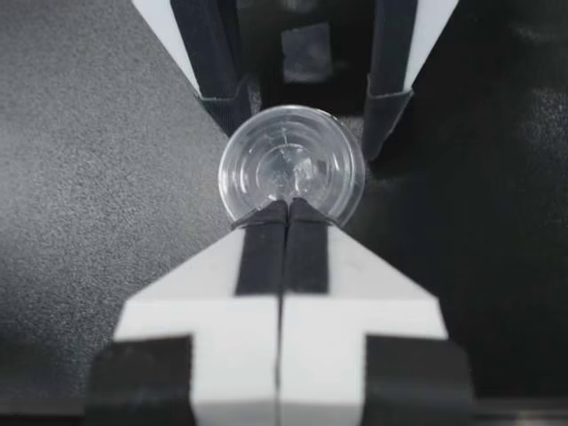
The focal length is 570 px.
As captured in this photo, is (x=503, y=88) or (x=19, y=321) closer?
(x=503, y=88)

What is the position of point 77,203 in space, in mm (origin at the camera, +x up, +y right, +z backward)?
(7, -83, -230)

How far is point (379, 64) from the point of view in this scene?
145 mm

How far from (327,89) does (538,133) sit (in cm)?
7.4

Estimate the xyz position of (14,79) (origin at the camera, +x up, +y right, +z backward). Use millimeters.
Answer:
(63, -119, -251)

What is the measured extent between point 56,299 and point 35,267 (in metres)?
0.017

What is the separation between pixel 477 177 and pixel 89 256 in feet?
0.487

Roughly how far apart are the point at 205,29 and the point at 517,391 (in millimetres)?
139

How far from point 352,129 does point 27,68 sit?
0.150 metres

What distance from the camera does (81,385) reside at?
0.215 m

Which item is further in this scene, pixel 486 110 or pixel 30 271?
pixel 30 271

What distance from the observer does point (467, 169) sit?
0.188m

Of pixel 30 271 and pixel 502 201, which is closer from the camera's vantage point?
pixel 502 201

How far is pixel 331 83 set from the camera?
207 mm

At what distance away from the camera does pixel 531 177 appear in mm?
182

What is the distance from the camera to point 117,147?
229mm

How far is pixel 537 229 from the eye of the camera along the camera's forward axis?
0.587 feet

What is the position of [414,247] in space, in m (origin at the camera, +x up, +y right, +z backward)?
(-0.009, 0.045, -0.189)

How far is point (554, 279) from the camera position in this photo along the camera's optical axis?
0.574 ft

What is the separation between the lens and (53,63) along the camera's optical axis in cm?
24.7

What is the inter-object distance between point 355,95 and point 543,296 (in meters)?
0.093
